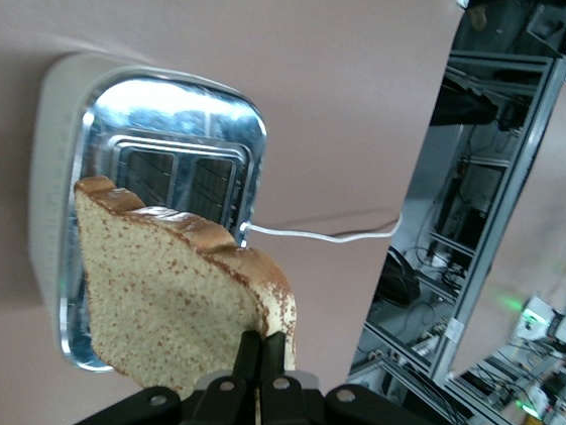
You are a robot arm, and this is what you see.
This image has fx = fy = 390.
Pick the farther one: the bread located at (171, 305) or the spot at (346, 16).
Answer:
That would be the spot at (346, 16).
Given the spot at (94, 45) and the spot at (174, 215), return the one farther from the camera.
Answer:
That would be the spot at (94, 45).
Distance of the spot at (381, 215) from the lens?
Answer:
It's roughly 0.790 m from the lens.
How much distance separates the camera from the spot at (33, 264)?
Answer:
About 0.406 m from the camera.
